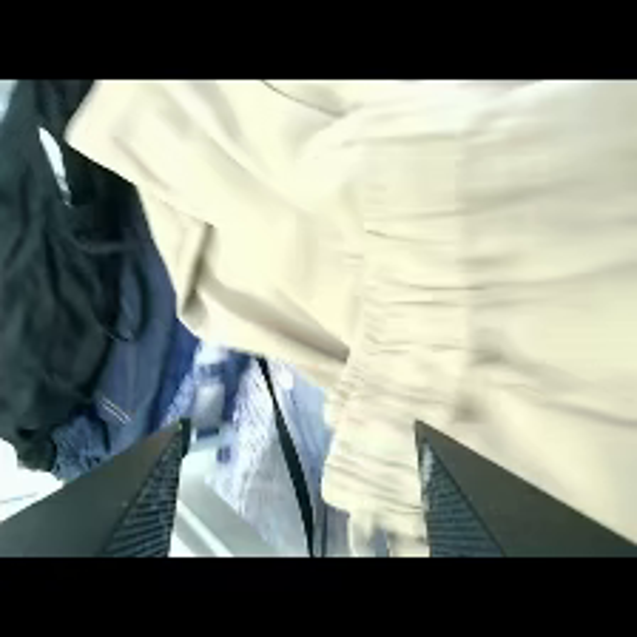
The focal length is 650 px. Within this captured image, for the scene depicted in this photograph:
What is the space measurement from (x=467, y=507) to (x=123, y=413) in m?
0.482

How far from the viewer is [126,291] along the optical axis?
54.8 centimetres

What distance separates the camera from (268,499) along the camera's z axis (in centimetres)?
39.7

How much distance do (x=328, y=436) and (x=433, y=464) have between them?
0.652 ft

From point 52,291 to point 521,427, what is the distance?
44.4 centimetres

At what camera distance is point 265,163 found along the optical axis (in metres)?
0.330

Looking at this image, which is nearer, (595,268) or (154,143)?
(595,268)

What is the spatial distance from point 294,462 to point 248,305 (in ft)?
0.305

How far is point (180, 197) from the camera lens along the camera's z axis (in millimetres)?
366

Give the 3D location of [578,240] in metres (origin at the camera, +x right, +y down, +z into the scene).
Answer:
(0.107, -0.040, 0.231)

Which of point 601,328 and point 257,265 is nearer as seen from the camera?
point 601,328

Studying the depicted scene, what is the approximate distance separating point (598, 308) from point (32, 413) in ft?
1.875

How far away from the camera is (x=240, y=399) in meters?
0.407

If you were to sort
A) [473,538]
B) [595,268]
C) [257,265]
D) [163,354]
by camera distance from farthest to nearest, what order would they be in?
[163,354] → [257,265] → [595,268] → [473,538]

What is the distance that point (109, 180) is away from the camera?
0.530 metres

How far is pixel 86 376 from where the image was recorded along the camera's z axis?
24.13 inches

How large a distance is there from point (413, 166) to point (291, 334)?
0.116m

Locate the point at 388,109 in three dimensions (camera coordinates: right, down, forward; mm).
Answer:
(48, -106, 282)

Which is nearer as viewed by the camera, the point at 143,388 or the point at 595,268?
the point at 595,268

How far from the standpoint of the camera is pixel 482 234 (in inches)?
10.20

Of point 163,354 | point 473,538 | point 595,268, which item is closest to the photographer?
point 473,538

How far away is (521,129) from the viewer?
0.241 metres

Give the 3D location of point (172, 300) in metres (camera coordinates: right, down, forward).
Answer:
(-0.080, -0.041, 0.498)
